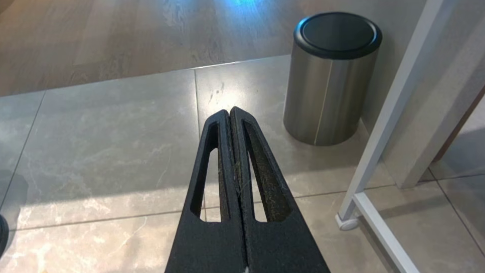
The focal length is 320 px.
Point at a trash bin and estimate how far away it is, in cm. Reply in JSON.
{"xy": [337, 36], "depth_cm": 76.1}
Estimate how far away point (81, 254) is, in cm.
80.4
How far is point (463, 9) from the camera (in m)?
0.53
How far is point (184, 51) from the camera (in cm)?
129.9
